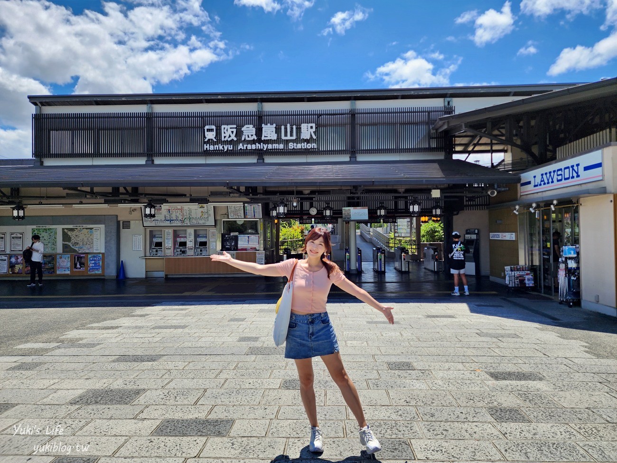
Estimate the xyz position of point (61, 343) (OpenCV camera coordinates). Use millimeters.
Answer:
(-4220, 1905, 6086)

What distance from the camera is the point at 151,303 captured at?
31.4 ft

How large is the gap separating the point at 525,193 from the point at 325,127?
715 cm

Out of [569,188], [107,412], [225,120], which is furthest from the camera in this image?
[225,120]

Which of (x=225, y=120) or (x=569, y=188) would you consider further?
(x=225, y=120)

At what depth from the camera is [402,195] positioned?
1165 centimetres

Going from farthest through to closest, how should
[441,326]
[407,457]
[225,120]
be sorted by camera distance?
[225,120]
[441,326]
[407,457]

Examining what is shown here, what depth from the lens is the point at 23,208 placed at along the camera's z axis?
490 inches

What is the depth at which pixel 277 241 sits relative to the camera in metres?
18.1

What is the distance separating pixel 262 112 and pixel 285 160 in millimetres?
2092

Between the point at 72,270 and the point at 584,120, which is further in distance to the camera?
the point at 72,270

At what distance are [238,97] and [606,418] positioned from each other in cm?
1382

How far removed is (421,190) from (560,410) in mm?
11571

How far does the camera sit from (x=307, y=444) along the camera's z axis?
3.00 meters

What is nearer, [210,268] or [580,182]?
[580,182]

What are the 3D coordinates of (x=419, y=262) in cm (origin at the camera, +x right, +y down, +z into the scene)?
(633, 176, 2036)

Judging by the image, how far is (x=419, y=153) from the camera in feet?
44.0

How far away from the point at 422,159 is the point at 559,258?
5.87m

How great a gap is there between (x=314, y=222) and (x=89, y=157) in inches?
411

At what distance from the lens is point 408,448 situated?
293 cm

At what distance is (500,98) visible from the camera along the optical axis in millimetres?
13898

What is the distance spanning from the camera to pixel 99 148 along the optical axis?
13906mm

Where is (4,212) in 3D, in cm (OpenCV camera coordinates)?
(-1213, -78, 1422)
